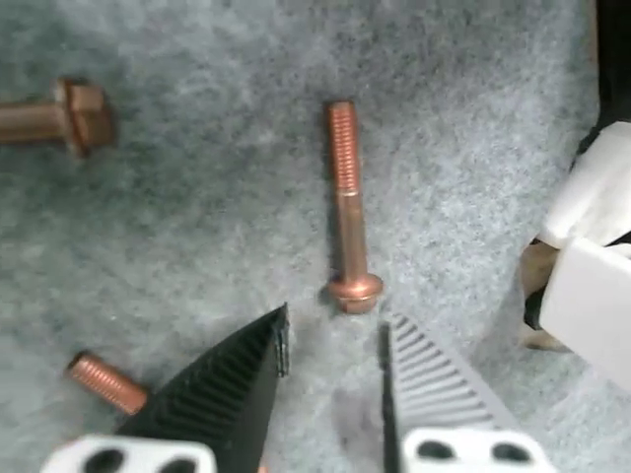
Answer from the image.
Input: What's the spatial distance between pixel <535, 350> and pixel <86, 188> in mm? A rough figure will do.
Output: Roughly 208 mm.
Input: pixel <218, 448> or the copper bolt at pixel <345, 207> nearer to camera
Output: Pixel <218, 448>.
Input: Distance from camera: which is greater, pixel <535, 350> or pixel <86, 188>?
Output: Pixel <535, 350>.
